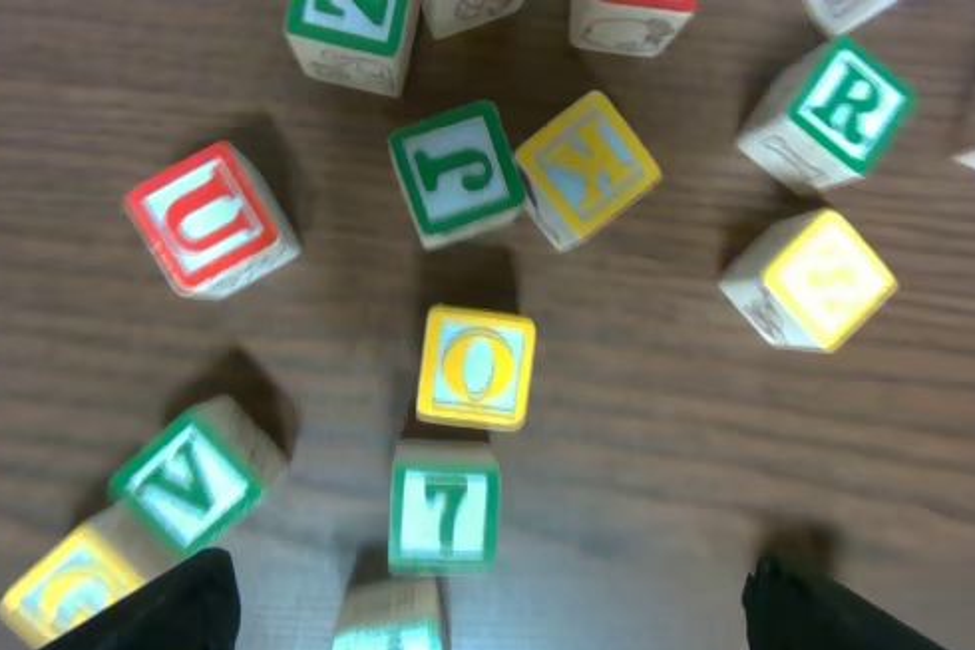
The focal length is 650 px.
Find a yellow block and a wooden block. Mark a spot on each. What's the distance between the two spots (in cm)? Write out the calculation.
Yellow block: pixel (480, 340), depth ≈ 17.5 cm
Wooden block: pixel (587, 165), depth ≈ 17.5 cm
Offset across the image ≈ 5.6 cm
Depth offset = 17.5 − 17.5 = 0.0 cm
Distance = √(offset across the image² + depth offset²) = √(5.6² + 0.0²) = 5.6 cm
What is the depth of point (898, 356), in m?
0.220
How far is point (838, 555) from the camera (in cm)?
22.3
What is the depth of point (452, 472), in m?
0.177
